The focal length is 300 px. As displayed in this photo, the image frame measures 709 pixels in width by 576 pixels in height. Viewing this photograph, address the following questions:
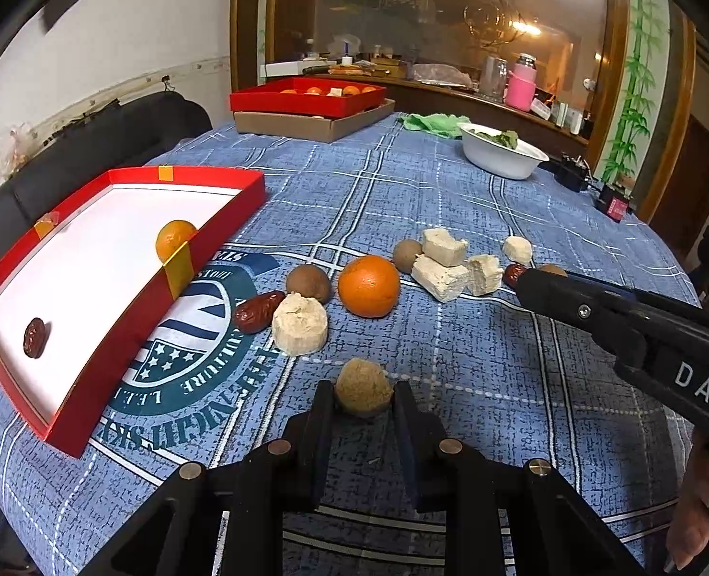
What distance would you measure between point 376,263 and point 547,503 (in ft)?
0.425

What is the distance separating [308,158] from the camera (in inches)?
13.16

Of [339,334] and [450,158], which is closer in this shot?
[339,334]

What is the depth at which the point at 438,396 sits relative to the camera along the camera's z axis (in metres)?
0.130

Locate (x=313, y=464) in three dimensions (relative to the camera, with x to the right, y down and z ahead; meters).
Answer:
(-0.011, 0.048, 0.070)

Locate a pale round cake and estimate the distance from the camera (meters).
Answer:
(301, 324), 0.140 meters

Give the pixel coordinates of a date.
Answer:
[35,337]

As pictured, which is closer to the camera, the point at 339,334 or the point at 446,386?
the point at 446,386

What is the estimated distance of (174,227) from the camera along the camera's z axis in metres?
0.167

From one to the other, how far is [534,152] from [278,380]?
0.480m

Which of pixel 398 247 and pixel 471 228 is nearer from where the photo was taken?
pixel 398 247

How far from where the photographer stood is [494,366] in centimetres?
14.4

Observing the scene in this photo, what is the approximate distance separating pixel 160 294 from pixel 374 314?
12.7 cm

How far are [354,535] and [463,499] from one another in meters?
0.058

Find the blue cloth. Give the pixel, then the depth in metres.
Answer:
(451, 205), 0.270 metres

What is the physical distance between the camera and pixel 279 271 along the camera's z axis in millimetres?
184

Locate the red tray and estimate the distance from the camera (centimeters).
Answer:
(131, 305), 12.4 centimeters

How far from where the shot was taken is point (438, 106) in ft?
2.375

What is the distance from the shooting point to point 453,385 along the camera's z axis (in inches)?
5.30

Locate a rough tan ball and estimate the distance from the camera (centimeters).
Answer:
(363, 391), 11.1 centimeters

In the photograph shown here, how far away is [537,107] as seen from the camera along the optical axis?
2.064 ft

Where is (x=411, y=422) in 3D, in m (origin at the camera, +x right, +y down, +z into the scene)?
(0.019, 0.043, 0.087)
